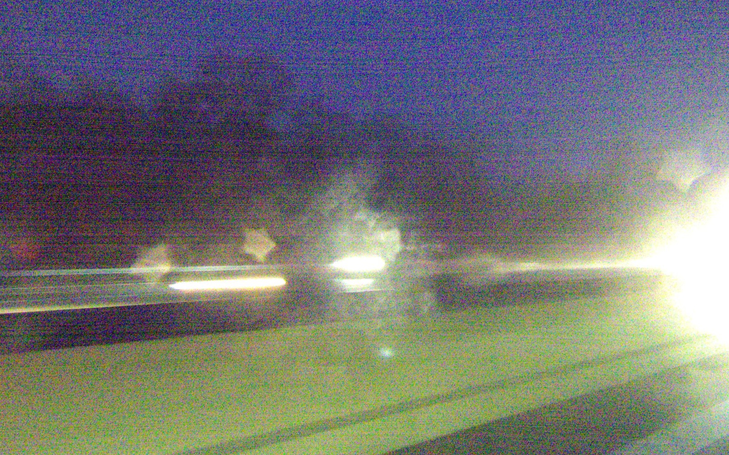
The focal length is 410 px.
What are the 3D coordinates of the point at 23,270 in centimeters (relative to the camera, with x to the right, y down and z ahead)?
(-1911, 233, 2229)

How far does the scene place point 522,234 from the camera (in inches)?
2293

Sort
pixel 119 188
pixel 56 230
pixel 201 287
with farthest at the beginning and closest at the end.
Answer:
1. pixel 119 188
2. pixel 56 230
3. pixel 201 287

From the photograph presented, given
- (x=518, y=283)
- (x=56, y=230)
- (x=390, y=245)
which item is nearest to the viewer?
(x=518, y=283)

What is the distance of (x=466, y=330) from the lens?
3440 millimetres

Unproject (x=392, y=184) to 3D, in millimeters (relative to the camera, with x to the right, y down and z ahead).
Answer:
(5376, -7843, 77826)

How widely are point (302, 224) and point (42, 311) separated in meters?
35.6

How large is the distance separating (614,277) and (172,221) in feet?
105

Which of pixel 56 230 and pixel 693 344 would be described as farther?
pixel 56 230

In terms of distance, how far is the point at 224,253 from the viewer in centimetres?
3178

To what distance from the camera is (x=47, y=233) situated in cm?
2706

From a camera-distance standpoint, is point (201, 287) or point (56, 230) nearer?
point (201, 287)

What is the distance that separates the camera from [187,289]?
16.3m

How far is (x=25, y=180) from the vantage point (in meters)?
30.4

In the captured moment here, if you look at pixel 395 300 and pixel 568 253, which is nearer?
pixel 395 300

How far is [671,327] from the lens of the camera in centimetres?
536

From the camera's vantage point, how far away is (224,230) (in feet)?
114

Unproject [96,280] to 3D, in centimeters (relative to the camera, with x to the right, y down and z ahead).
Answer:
(-1604, 305, 2385)

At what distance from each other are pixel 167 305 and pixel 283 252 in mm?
30523

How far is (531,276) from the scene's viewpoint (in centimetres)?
737

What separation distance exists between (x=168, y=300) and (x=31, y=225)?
1175 inches

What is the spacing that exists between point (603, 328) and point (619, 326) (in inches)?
12.9

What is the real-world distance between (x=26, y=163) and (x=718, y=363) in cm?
4058
